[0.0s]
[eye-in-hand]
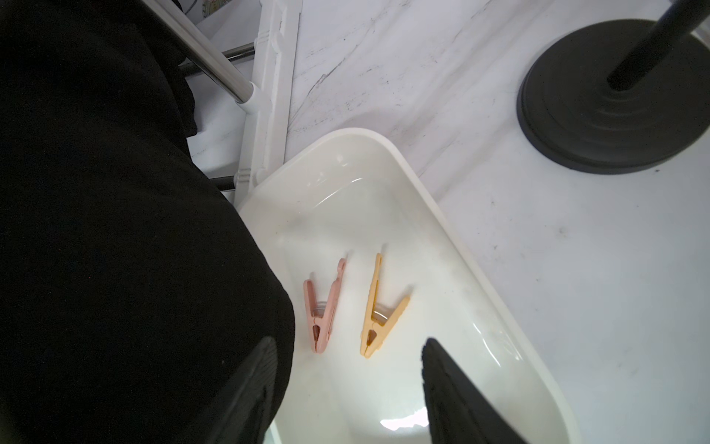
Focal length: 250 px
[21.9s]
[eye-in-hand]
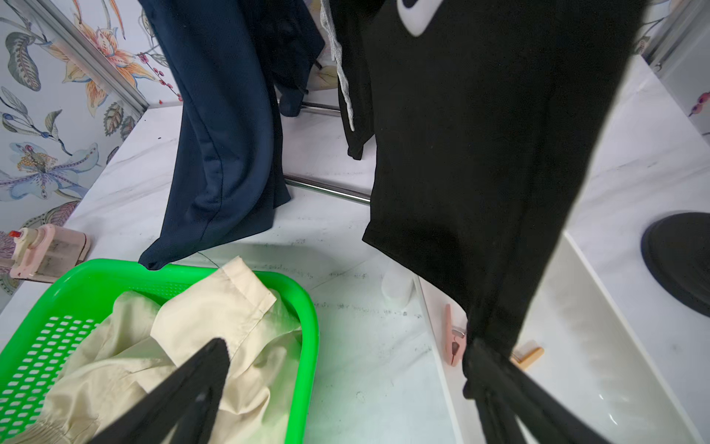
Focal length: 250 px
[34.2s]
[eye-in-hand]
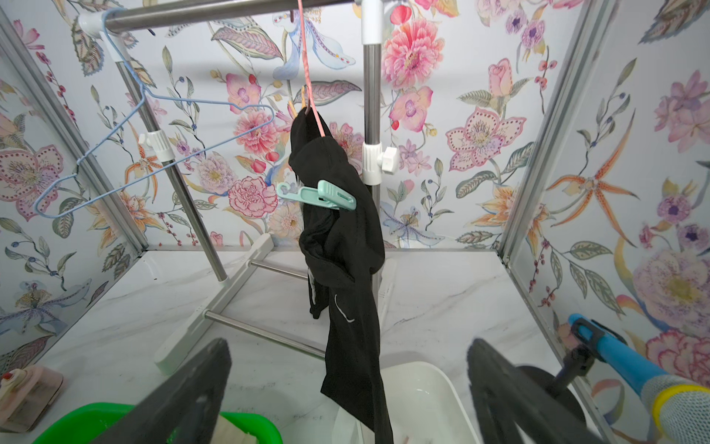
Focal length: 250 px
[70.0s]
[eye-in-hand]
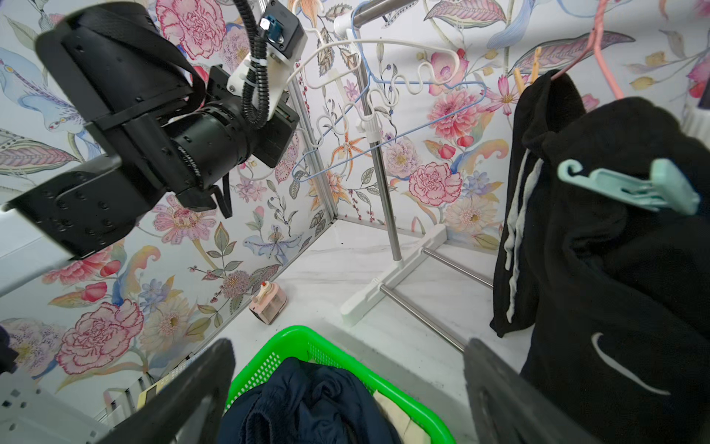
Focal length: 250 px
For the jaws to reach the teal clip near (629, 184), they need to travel 6.7 inches to the right, 1.4 inches up and 3.1 inches forward.
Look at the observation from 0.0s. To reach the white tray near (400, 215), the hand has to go right.
